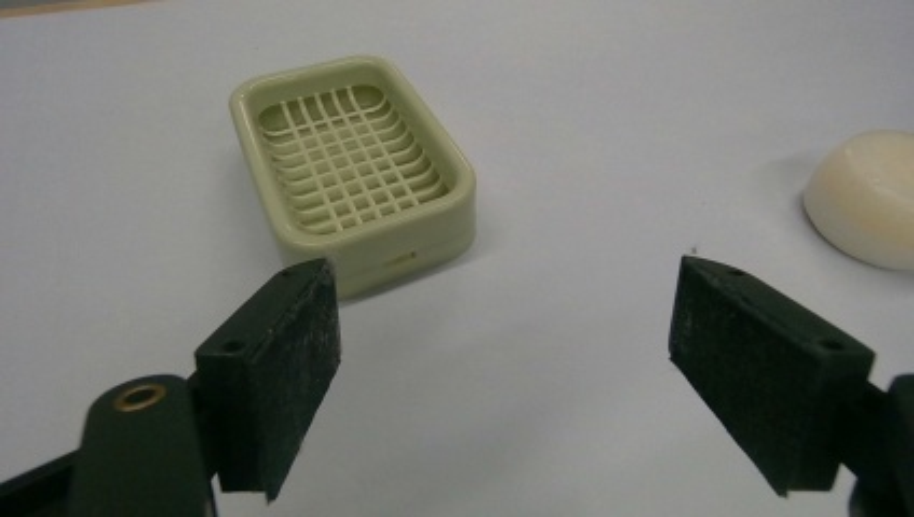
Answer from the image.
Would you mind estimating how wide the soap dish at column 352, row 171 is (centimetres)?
8.2 cm.

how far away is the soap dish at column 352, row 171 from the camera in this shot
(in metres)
0.215 m.

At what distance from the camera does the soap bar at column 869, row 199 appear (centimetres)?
20.2 cm.

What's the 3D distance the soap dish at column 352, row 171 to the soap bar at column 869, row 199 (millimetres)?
228 mm.

